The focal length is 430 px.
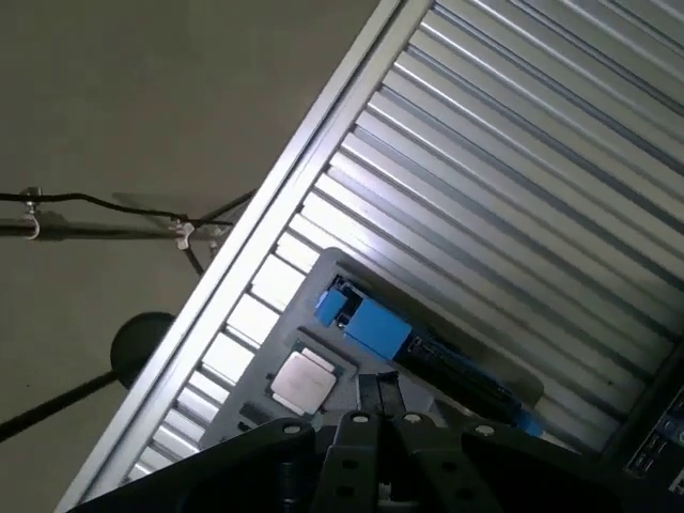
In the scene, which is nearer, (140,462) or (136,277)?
(140,462)

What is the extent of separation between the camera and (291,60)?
1150 millimetres

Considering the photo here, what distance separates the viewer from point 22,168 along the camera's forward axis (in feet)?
3.824

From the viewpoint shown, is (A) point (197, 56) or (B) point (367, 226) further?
(A) point (197, 56)

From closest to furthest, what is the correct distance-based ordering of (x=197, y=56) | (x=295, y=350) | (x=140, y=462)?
(x=295, y=350)
(x=140, y=462)
(x=197, y=56)

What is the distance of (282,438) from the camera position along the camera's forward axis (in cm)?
9.9

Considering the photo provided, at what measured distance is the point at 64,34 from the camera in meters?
1.161

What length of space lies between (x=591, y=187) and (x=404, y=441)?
1.079 ft

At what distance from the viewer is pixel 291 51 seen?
1150mm

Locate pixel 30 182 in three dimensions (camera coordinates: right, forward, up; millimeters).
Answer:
(-866, 1165, 224)

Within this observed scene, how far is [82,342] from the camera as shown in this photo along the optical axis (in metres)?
1.170

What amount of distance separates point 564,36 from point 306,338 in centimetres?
32.6

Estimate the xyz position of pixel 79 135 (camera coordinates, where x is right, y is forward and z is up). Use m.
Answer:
(-0.726, 1.161, 0.353)

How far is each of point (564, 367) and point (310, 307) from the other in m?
0.217

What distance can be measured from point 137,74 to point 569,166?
1.190m

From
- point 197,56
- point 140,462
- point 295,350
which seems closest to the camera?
point 295,350

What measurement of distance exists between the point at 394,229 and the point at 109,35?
1218 millimetres

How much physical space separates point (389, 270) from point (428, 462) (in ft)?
0.874

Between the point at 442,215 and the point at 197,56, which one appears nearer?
the point at 442,215

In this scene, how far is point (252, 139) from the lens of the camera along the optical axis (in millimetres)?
1152

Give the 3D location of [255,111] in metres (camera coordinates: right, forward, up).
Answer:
(-0.233, 1.151, 0.411)

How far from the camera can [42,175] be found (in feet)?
3.819

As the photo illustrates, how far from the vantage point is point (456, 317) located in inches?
13.76
